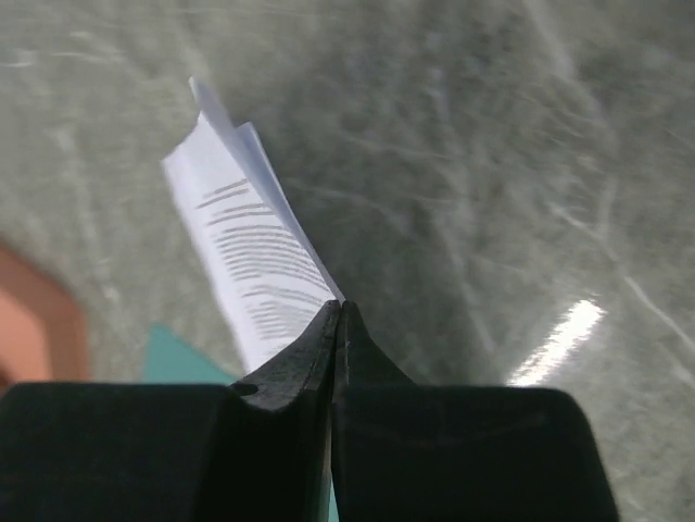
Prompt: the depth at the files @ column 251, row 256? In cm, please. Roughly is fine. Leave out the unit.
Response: 29

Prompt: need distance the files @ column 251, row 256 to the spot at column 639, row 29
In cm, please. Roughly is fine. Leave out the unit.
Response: 24

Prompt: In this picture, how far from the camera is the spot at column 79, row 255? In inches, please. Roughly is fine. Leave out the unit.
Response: 16

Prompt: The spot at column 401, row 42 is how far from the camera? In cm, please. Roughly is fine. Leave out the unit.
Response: 21

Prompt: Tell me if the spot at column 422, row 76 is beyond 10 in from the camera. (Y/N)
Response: N

